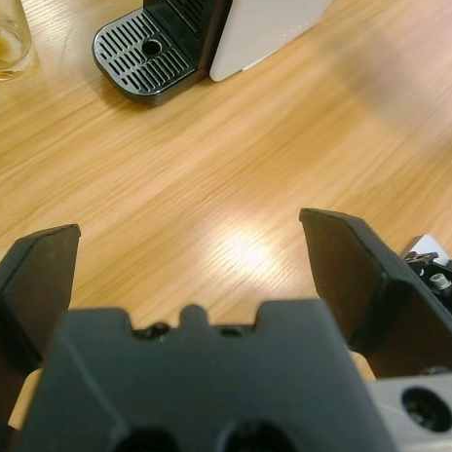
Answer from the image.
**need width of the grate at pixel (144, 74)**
8.1 centimetres

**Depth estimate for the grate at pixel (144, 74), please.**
27.5 centimetres

